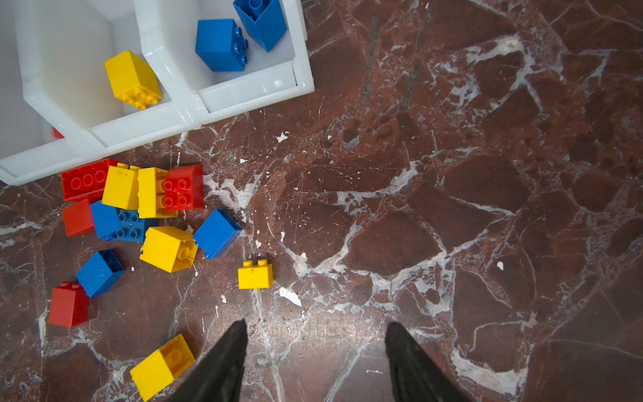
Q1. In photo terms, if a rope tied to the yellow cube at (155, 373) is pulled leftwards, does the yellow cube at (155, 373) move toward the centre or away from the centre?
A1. Away from the centre

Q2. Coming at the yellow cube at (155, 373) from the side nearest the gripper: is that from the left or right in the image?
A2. Right

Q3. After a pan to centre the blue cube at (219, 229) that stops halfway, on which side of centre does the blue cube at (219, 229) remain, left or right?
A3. Left

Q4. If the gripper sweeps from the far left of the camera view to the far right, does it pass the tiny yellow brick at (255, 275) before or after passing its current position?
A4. Before

